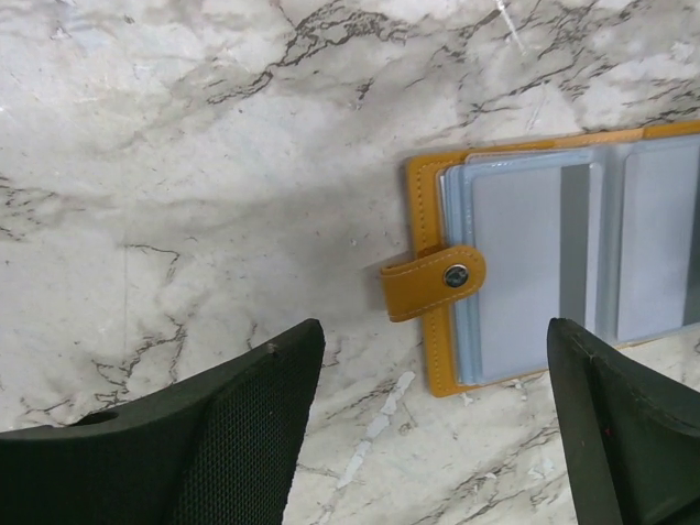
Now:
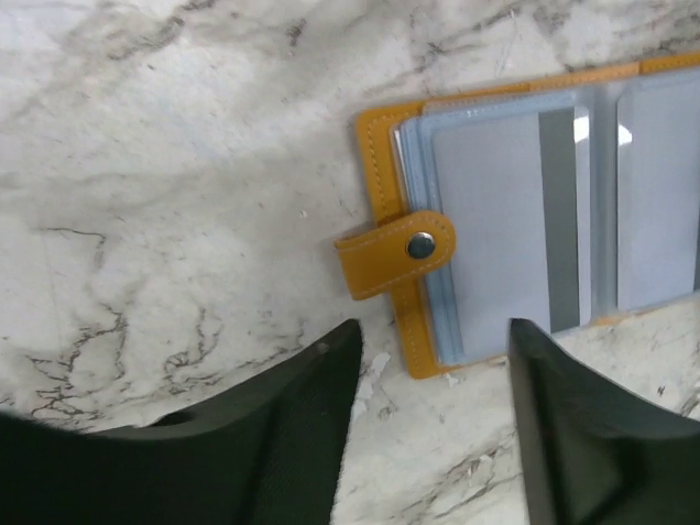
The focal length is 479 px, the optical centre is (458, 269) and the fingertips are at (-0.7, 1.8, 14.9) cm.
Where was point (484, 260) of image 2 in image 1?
[507, 291]
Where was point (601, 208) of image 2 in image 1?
[607, 250]
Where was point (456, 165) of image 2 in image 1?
[490, 207]
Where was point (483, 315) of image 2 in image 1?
[502, 340]
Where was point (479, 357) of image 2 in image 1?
[494, 378]
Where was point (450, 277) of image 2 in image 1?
[477, 305]
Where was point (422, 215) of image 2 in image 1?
[459, 249]
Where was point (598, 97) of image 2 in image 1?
[609, 156]
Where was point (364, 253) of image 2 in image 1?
[406, 281]
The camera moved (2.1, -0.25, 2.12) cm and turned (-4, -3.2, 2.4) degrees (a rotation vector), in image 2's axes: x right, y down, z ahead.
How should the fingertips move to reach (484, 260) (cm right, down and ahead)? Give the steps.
Match in image 1: (507, 291)
Lens distortion: small
With the camera's turn undone = (507, 291) rotated by (4, 3.2, -2.4) degrees = (534, 255)
Parallax in x = 534 - 484 = 50 px
Pixels from centre = 534 - 458 = 76 px
Depth = (focal length · move right - pixels from centre · move ahead) / parallax = (479 · 2.1 - 76 · 2.12) / 50 = (1005.9 - 161.12) / 50 = 844.78 / 50 = 16.9 cm
Right of the camera = (x - centre x) · depth / focal length = (484 - 458) · 16.9 / 479 = 0.9 cm
Down from the camera = (y - centre y) · depth / focal length = (260 - 269) · 16.9 / 479 = -0.3 cm
From the fingertips = (right, down, depth) - fingertips = (0.9, -0.3, 16.9) - (-0.7, 1.8, 14.9) = (1.6, -2.1, 2.0) cm
Would the fingertips close on that exact spot? no
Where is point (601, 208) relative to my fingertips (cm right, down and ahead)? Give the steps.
Match in image 1: (607, 250)
Lens distortion: small
With the camera's turn undone = (607, 250) rotated by (4, 3.2, -2.4) degrees = (636, 209)
Parallax in x = 636 - 601 = 35 px
Pixels from centre = 636 - 458 = 178 px
Depth = (focal length · move right - pixels from centre · move ahead) / parallax = (479 · 2.1 - 178 · 2.12) / 35 = (1005.9 - 377.36) / 35 = 628.54 / 35 = 18.0 cm
Right of the camera = (x - centre x) · depth / focal length = (601 - 458) · 18.0 / 479 = 5.4 cm
Down from the camera = (y - centre y) · depth / focal length = (208 - 269) · 18.0 / 479 = -2.3 cm
From the fingertips = (right, down, depth) - fingertips = (5.4, -2.3, 18.0) - (-0.7, 1.8, 14.9) = (6.1, -4.1, 3.1) cm
Would the fingertips close on that exact spot? no
